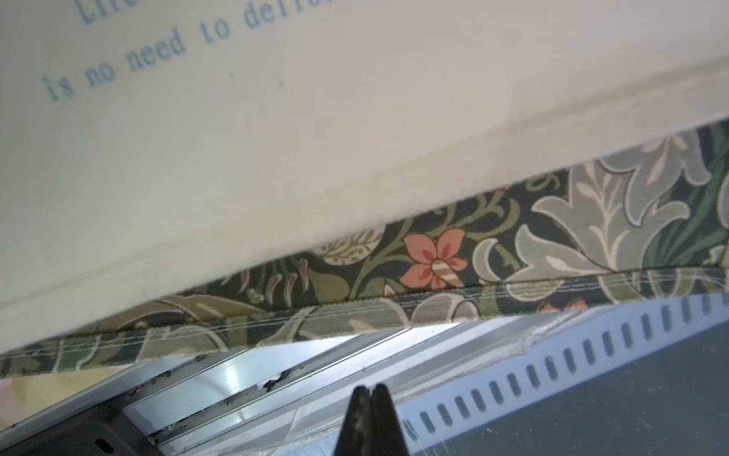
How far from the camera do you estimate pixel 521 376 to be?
0.625 ft

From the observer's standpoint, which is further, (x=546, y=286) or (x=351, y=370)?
(x=351, y=370)

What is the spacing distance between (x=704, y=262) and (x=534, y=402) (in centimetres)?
11.0

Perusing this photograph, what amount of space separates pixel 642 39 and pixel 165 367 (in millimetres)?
224

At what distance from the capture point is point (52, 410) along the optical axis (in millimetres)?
179

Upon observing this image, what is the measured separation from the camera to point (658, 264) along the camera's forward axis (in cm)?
14.0

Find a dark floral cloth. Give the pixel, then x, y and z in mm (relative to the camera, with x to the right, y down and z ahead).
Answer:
[570, 225], at (84, -1, 134)

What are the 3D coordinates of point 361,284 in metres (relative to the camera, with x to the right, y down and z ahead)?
(-0.001, 0.021, 0.135)

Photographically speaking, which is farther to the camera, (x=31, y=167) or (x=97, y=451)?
(x=97, y=451)

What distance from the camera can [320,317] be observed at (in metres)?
0.133

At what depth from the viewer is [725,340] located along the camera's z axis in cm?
18.9

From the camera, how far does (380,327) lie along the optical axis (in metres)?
0.134

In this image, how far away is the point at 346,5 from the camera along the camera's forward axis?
0.080 metres

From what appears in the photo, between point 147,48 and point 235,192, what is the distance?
0.124 feet

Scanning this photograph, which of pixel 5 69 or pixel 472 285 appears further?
pixel 472 285

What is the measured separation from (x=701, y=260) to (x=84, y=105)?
0.227 metres

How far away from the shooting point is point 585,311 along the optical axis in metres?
0.177

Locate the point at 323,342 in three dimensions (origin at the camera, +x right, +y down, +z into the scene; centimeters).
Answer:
(-2.1, 5.5, 17.6)
